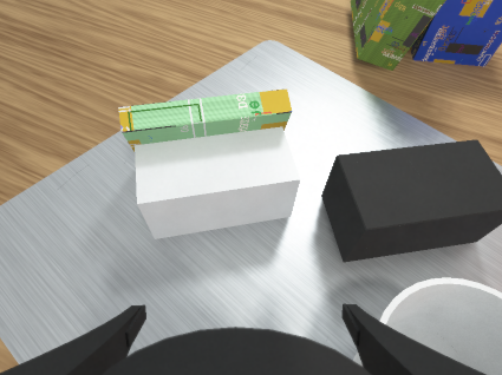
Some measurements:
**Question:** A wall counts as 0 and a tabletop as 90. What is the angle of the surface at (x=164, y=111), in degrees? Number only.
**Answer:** 71

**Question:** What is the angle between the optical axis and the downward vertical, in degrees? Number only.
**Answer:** 36

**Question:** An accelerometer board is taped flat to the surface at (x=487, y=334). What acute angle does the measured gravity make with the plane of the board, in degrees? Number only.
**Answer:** 10

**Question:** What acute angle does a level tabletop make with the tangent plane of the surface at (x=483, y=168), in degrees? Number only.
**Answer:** 0

